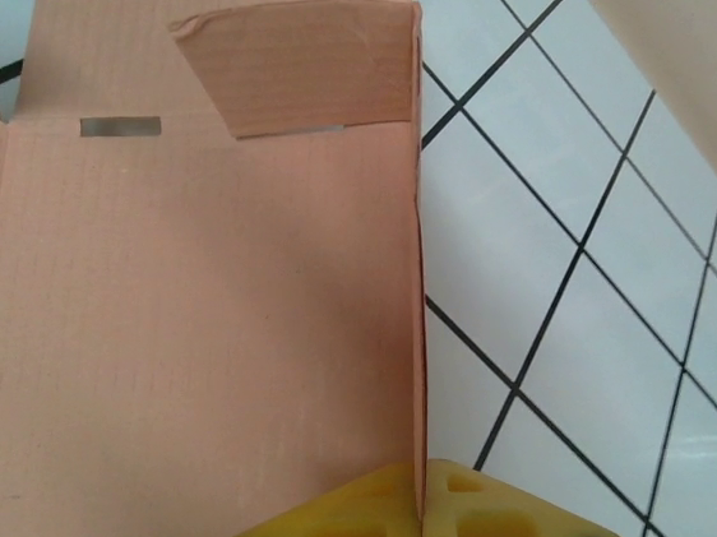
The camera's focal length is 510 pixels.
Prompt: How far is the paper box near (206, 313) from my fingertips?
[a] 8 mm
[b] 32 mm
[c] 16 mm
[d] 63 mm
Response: [d]

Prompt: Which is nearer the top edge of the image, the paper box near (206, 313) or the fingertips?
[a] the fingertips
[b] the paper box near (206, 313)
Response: [b]

